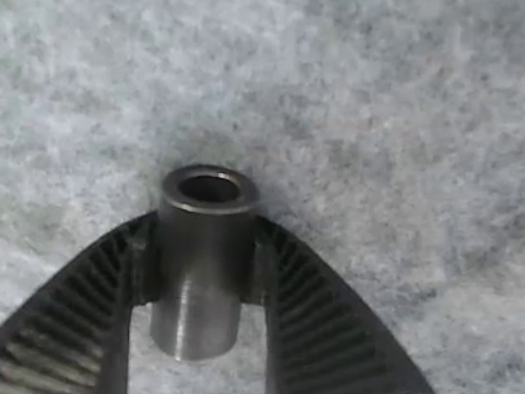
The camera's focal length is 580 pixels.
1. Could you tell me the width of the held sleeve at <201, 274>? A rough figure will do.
approx. 2 centimeters
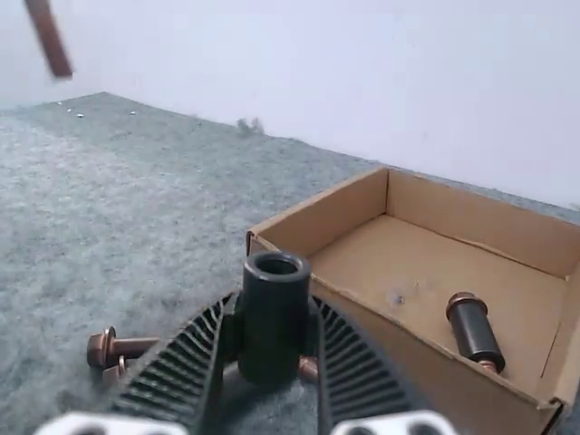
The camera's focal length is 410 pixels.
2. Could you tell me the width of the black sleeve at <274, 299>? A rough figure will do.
approx. 2 centimeters
